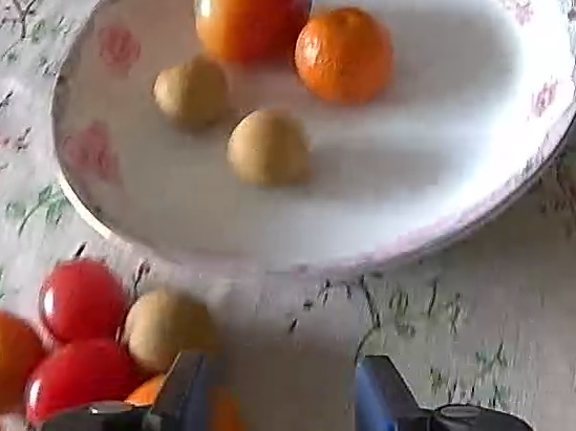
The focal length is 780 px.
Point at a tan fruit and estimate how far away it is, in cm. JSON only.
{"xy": [166, 326], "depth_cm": 21.7}
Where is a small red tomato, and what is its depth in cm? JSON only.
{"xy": [84, 303], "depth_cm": 23.0}
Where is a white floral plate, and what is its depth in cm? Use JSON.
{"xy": [481, 14], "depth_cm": 27.7}
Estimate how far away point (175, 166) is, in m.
0.27
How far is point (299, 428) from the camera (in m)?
0.21
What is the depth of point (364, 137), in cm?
26.2
